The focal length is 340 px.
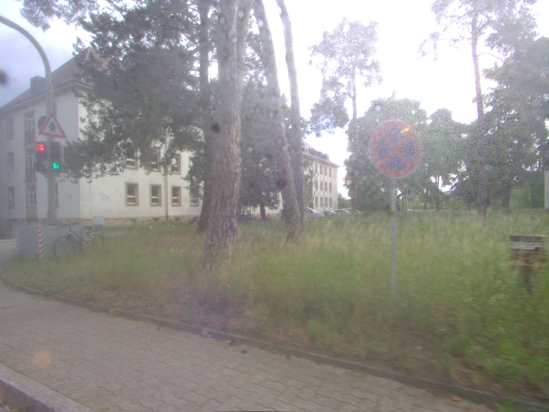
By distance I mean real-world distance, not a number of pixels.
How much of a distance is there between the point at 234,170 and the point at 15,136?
3829 centimetres

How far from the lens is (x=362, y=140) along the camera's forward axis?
1953 inches

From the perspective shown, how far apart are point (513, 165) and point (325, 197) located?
40262mm

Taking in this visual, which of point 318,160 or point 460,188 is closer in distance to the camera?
point 460,188

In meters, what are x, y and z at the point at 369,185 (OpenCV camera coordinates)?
(12.24, -2.54, 44.63)

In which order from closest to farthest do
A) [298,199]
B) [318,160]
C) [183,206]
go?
1. [298,199]
2. [183,206]
3. [318,160]

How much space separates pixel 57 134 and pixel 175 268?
7.01m

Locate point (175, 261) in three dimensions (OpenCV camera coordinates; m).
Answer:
(-1.81, 0.97, 6.06)

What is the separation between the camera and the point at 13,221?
3471 centimetres

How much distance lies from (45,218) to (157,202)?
34.7ft

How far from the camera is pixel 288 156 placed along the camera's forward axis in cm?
1014

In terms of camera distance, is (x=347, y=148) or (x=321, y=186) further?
(x=321, y=186)

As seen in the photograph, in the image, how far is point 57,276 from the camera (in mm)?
6518

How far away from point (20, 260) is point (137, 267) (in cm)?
593

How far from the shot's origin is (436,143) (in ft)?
141

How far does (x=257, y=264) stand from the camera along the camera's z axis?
4.98 m

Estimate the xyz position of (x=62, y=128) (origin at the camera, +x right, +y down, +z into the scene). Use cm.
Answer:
(-651, -229, 1004)

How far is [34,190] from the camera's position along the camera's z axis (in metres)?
32.0

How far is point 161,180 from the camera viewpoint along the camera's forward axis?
3551 cm

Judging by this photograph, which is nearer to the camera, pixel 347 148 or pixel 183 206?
pixel 183 206

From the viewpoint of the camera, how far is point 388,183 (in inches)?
1747

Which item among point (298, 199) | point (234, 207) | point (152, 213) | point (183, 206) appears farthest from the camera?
point (183, 206)

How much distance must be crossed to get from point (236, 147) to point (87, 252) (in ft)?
18.6
